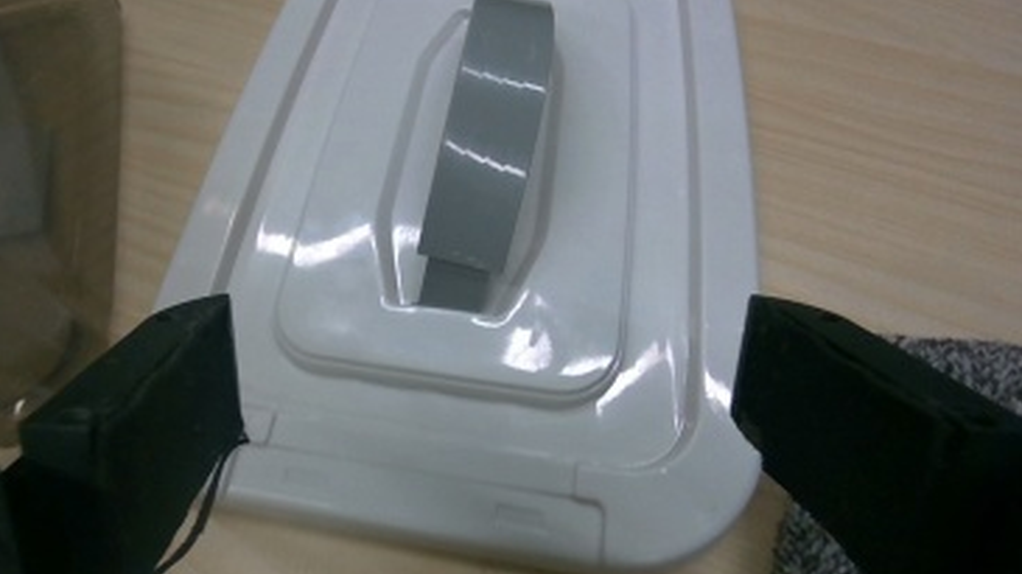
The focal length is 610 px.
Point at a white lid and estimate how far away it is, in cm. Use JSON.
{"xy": [485, 228], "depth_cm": 16.4}
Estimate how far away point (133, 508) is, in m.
0.066
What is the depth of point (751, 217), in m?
0.186
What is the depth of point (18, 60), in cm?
24.6
